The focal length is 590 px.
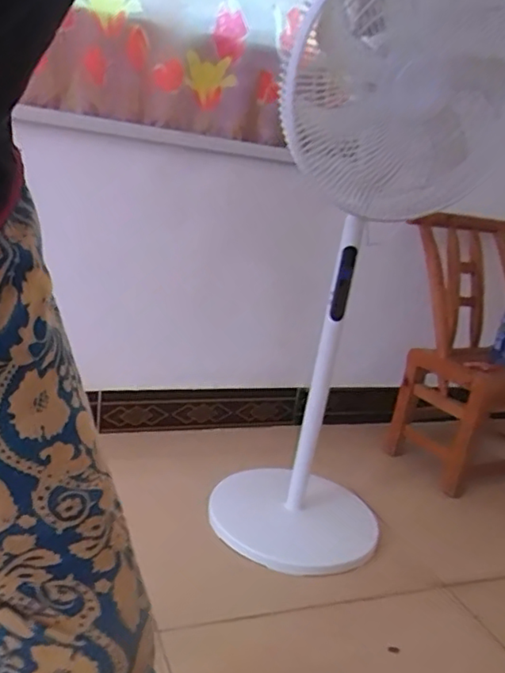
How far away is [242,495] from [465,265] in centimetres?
111.5

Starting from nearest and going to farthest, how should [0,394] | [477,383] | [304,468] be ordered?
[0,394] → [304,468] → [477,383]

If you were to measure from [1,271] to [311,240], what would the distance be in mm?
1329

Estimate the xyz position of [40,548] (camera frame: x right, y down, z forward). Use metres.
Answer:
(-0.131, 0.131, 0.350)

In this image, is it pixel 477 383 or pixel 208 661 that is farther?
pixel 477 383

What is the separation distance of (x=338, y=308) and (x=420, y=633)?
25.52 inches

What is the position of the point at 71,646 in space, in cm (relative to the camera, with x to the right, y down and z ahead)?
(-11.2, 19.2, 34.9)

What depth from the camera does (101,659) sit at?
0.352 metres

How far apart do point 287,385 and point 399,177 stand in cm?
95.8

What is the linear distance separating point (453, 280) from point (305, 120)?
3.627 ft

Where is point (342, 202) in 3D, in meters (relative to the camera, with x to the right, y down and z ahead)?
(0.165, -0.247, 1.140)

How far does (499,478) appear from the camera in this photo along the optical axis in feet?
5.844

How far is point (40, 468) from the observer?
13.92 inches

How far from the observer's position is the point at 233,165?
171.3 cm

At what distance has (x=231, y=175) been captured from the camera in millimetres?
1737

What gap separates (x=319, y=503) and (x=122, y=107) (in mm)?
1065

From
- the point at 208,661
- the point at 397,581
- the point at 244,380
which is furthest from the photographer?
the point at 244,380

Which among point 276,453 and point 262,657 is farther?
point 276,453

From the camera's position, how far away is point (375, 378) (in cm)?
199.4

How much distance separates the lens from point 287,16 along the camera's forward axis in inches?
62.97

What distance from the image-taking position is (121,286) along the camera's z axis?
2161 millimetres

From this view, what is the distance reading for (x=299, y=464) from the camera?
1.469 m
